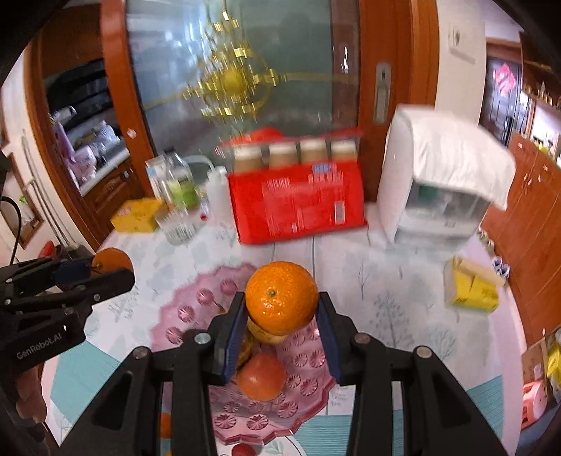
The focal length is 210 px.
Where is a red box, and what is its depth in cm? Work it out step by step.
Pixel: (298, 200)
Opposite edges: (293, 165), (303, 236)
Size in pixels = √((303 - 293)² + (236 - 165)²) = 72 px
Actual size ≈ 14.7 cm
Distance from the camera = focal length · actual size / size in pixels = 210 · 14.7 / 72 = 42.9 cm
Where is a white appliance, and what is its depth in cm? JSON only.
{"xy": [445, 170], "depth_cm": 26.1}
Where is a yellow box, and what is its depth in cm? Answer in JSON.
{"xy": [135, 216], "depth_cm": 52.1}
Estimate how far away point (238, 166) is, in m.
0.394
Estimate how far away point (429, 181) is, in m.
0.271
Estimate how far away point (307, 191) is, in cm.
41.3
